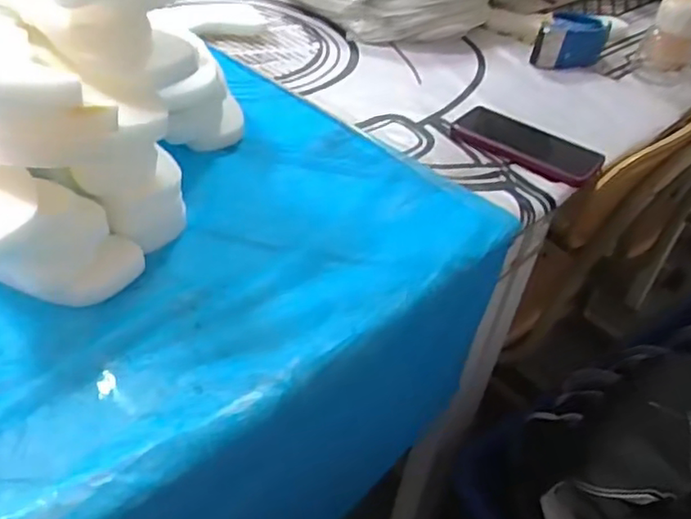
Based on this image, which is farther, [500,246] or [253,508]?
[500,246]

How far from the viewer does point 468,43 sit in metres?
0.925

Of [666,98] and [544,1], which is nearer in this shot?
[666,98]

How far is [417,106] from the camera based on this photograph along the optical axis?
760 mm

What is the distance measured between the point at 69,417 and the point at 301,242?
0.765 ft

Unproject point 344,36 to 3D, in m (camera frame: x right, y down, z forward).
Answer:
(-0.001, -0.320, 0.909)

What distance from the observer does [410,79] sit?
81.6 cm

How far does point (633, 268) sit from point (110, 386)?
1.205 meters

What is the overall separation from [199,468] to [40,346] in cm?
14.1

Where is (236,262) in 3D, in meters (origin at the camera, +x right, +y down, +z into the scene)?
(-0.089, 0.002, 0.521)

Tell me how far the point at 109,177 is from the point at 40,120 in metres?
0.099

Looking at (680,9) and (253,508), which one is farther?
(680,9)

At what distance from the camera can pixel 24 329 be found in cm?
44.3

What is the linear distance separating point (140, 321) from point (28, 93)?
169 mm

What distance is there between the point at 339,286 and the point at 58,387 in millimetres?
218

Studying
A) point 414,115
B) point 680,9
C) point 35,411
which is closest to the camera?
point 35,411

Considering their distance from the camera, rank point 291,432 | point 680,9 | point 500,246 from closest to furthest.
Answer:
point 291,432 < point 500,246 < point 680,9

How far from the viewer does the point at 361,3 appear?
0.888m

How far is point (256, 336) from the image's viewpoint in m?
0.463

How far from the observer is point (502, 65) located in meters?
0.879

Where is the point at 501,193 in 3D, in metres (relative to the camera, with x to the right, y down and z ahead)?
(0.157, -0.066, 0.637)

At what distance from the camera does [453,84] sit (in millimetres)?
814

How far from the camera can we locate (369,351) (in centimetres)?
49.2
